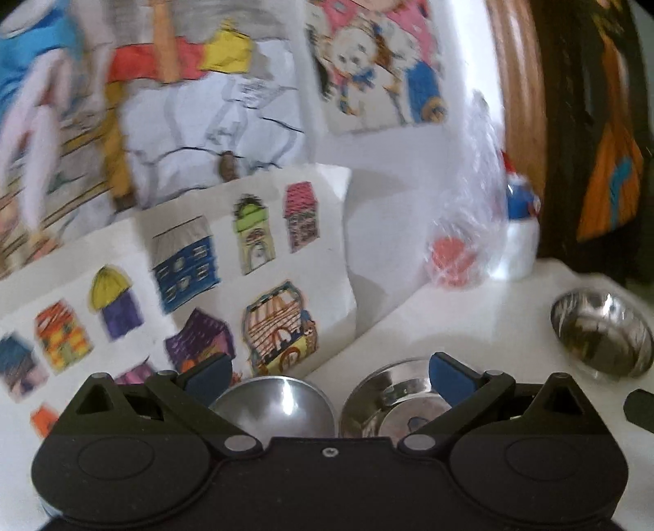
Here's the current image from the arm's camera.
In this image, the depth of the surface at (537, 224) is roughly 385 millimetres.
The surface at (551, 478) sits 39 millimetres from the camera.
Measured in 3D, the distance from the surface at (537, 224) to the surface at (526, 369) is 228 millimetres.
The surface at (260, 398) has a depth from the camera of 286 millimetres.
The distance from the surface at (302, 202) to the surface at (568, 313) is 358 millimetres.
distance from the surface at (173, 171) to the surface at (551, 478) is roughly 263 millimetres
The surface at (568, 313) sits 308 millimetres from the camera.
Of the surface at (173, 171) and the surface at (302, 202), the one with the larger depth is the surface at (302, 202).
